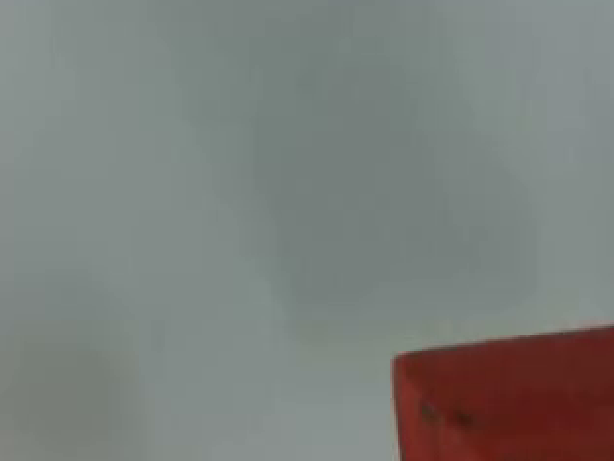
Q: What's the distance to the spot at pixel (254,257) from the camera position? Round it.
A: Approximately 23 cm.
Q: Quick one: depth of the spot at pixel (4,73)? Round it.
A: It's about 23 cm away.
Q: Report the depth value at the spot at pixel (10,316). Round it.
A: Maybe 23 cm.
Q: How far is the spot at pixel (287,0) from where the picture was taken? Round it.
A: 24 cm from the camera.
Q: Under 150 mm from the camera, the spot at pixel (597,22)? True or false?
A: False
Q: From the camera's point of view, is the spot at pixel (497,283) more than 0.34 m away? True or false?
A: False
